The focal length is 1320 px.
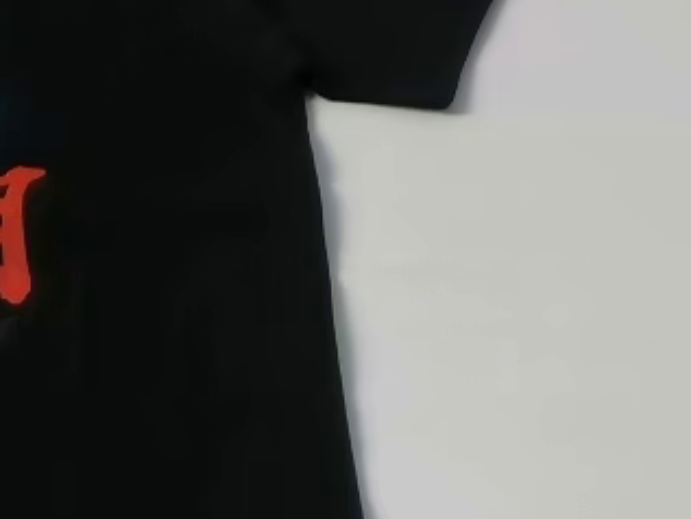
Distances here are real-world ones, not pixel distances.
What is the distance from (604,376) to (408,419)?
6.8 cm

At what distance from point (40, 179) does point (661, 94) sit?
0.246 meters

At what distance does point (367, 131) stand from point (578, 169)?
8.1 centimetres

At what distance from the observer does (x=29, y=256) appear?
0.472 metres

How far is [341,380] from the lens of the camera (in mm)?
444

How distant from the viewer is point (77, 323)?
45.4 cm

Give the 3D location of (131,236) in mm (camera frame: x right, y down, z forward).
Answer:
(-78, -8, 479)

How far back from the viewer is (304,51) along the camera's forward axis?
546 mm

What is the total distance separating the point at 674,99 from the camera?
1.755ft

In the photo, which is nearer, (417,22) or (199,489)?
(199,489)

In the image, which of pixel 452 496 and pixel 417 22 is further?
pixel 417 22

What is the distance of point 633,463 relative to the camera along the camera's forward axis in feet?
1.407

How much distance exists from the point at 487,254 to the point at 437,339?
0.140 feet

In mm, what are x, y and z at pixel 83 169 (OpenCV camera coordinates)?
(-100, -35, 500)

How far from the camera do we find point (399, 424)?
43.4 centimetres

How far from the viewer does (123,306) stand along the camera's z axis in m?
0.459

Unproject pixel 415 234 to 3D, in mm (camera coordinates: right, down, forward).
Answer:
(25, -9, 487)

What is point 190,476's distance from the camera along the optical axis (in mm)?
415

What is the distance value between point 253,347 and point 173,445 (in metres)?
0.046

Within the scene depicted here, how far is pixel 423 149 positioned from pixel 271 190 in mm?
63
